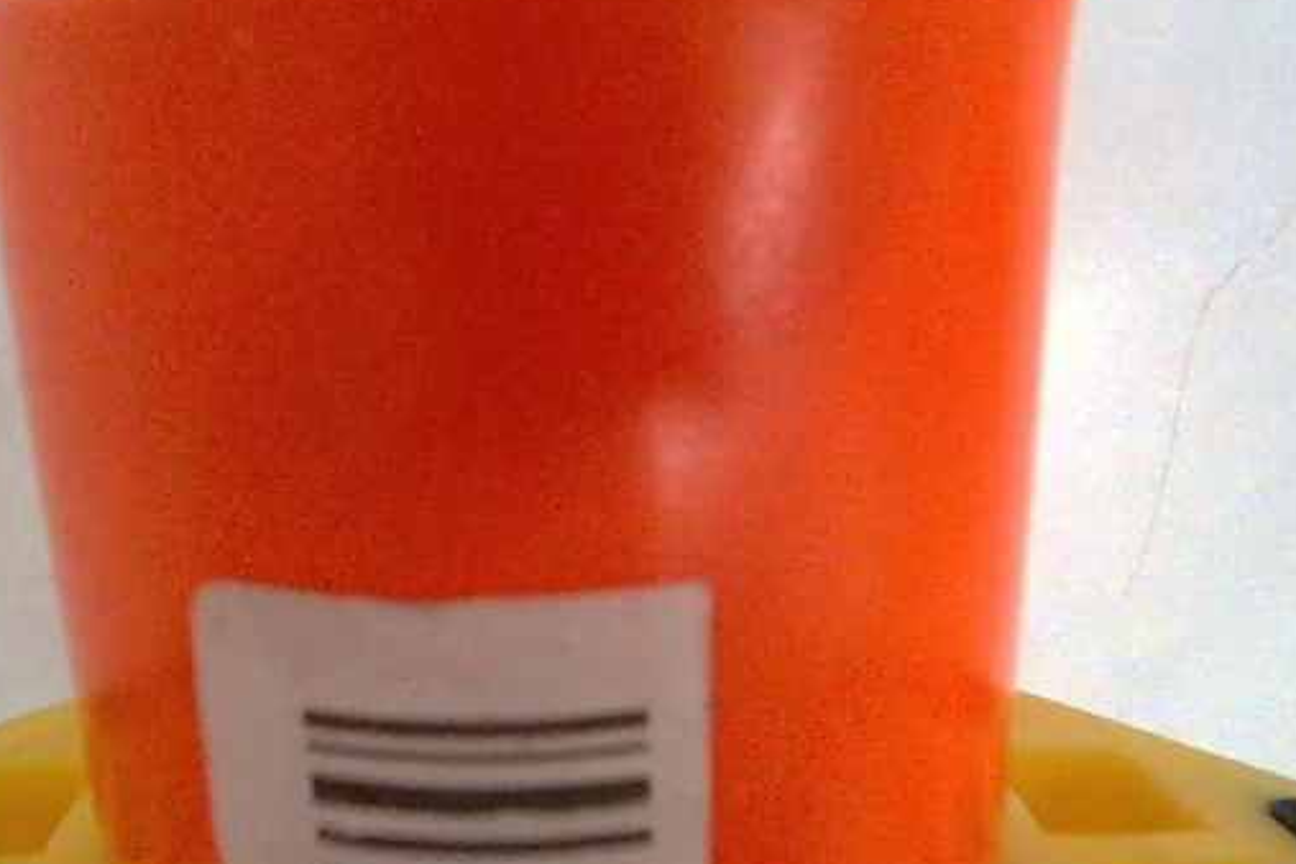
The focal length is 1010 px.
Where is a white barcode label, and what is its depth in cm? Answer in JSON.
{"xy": [456, 770], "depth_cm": 4.9}
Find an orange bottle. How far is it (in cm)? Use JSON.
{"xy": [520, 118], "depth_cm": 4.4}
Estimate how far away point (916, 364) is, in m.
0.051
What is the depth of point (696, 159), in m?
0.046
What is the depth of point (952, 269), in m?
0.052
